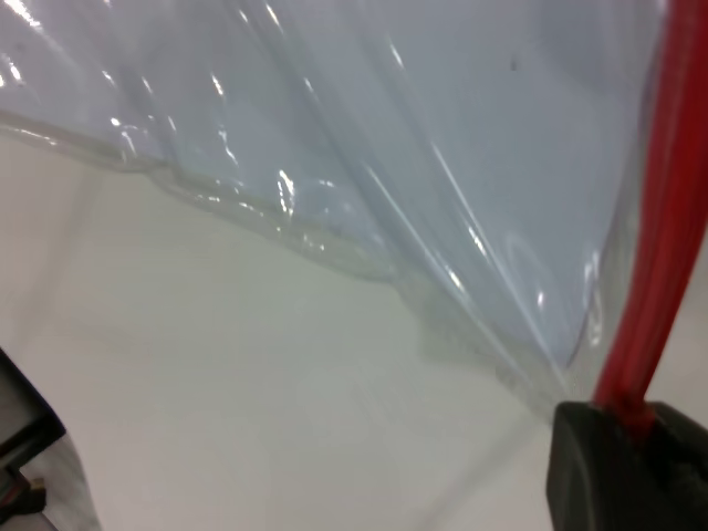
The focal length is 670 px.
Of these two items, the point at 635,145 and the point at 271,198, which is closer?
the point at 635,145

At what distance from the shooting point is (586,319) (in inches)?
6.36

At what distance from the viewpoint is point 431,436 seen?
0.654 feet

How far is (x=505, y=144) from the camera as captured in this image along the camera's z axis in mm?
163

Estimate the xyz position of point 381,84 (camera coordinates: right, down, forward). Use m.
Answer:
(0.008, -0.046, 0.167)

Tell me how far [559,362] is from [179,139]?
11.8cm

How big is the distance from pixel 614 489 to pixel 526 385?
8.1 cm

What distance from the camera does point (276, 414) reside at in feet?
0.699

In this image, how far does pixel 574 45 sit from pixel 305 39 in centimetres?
6.4

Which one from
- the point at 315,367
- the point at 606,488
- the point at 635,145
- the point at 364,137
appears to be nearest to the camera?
the point at 606,488

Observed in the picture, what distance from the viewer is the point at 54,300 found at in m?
0.223

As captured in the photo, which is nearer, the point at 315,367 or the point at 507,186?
the point at 507,186

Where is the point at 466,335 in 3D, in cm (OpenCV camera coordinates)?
(3.0, 1.7, 17.3)

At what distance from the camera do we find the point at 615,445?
108 mm

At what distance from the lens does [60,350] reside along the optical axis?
229 mm

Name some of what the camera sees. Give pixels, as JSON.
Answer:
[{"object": "red strip", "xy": [654, 277]}]

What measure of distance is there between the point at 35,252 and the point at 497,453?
0.156 meters

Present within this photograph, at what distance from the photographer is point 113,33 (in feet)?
0.603
